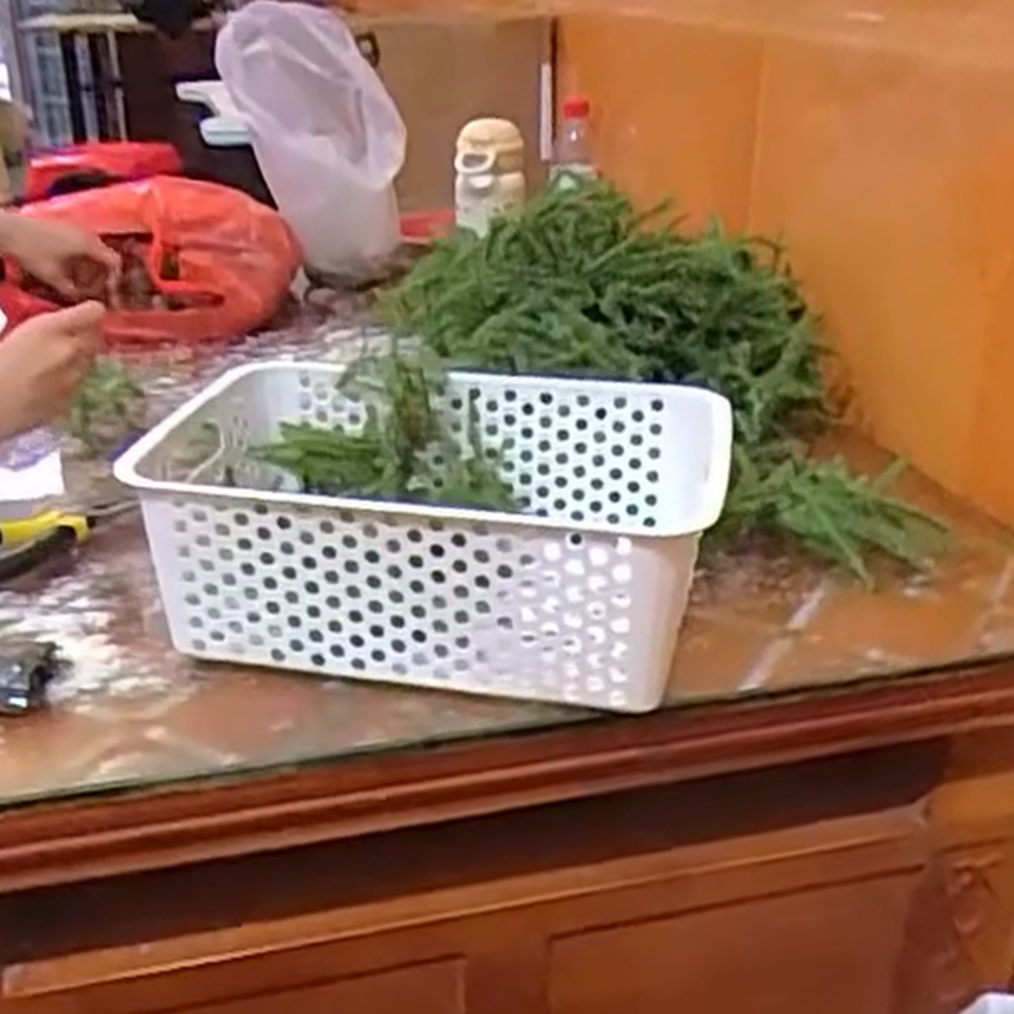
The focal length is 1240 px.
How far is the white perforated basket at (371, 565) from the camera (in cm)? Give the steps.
Endpoints: (113, 472), (702, 542)
Real span: about 34.4 cm
Apparent span = sqrt((702 - 113)^2 + (542 - 472)^2) = 593 px
Distance from the camera = focal length * real span / apparent span = 1240 * 34.4 / 593 = 71.9 cm
